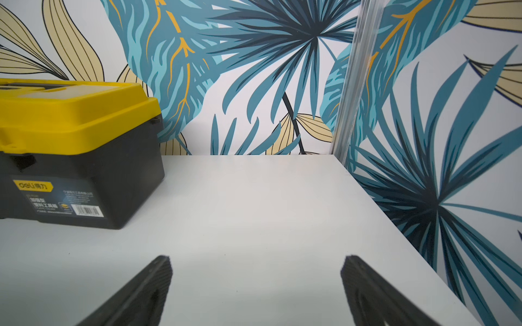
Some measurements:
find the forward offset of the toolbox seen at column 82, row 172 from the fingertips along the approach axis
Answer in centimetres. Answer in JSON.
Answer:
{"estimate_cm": 11.8}
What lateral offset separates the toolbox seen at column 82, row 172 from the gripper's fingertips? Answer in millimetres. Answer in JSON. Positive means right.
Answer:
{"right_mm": -202}
